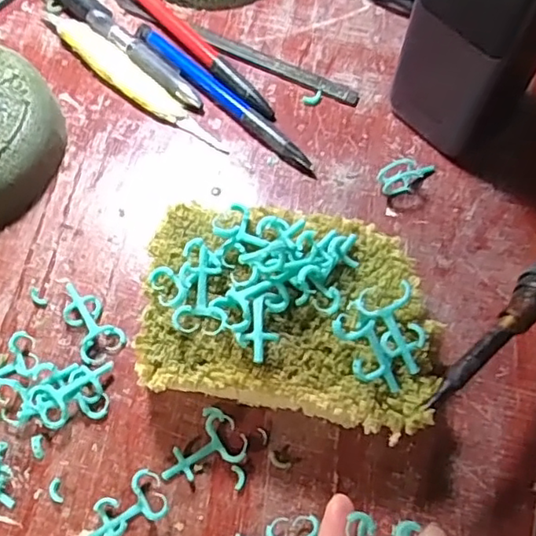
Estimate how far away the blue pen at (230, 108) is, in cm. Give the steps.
Edge pixels: (140, 28), (315, 176)
Real size across the view ~ 13.2 cm
Apparent size = sqrt((315 - 140)**2 + (176 - 28)**2) = 229 px
Focal length ~ 600 px
Depth = focal length * real size / apparent size = 600 * 13.2 / 229 = 34.6 cm
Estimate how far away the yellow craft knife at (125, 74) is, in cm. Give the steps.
Edge pixels: (58, 13), (219, 152)
Real size across the view ~ 12.5 cm
Apparent size = sqrt((219 - 58)**2 + (152 - 13)**2) = 213 px
Depth = focal length * real size / apparent size = 600 * 12.5 / 213 = 35.2 cm
